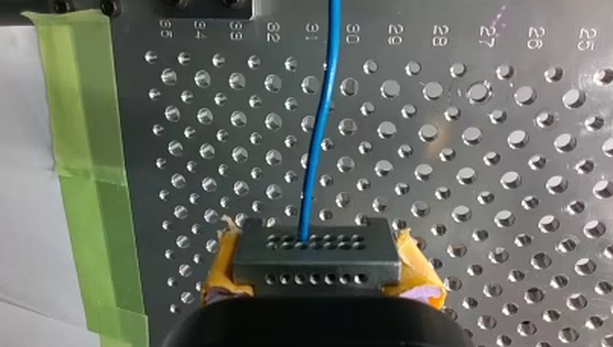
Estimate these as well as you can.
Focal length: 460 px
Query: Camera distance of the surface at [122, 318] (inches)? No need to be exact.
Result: 13
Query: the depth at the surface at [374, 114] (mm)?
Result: 228
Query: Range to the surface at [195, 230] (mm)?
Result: 281
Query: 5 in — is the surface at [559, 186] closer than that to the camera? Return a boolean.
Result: False
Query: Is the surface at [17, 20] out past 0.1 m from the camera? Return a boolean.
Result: True
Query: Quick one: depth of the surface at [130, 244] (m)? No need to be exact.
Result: 0.30
